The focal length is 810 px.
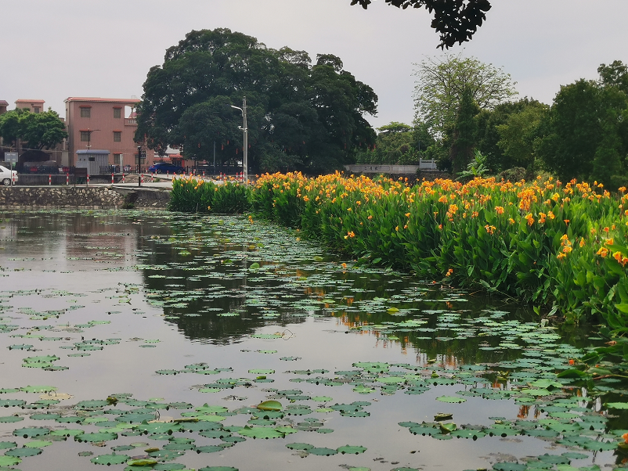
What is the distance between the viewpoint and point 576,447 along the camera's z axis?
536 cm

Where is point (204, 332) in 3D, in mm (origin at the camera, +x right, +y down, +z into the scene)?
(-1260, 1115, 9328)

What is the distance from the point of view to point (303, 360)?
7938 mm

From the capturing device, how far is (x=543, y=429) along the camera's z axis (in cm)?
570

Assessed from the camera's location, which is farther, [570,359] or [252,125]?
[252,125]

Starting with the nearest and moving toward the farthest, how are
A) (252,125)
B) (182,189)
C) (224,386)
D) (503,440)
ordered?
(503,440)
(224,386)
(182,189)
(252,125)

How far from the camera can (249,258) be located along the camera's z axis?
687 inches

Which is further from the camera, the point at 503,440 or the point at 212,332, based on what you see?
the point at 212,332

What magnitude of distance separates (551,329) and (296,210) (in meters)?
17.6

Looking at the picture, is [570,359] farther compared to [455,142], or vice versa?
[455,142]

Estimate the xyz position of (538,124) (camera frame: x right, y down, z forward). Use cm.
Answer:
(1729, -860, 6234)

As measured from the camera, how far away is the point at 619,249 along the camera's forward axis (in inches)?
326

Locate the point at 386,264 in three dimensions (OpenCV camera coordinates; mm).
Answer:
(1425, 562, 15914)

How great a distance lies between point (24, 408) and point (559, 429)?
3965 millimetres

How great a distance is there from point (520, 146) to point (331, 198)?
162 ft

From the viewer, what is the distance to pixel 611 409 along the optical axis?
6.21 metres

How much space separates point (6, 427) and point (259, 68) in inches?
2734

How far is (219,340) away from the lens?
8.84m

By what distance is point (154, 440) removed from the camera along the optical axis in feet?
17.9

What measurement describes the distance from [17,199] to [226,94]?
25533 mm

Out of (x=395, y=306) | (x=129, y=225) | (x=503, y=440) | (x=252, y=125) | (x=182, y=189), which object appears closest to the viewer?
(x=503, y=440)

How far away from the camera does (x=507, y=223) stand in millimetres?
12008

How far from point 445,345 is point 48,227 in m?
23.7
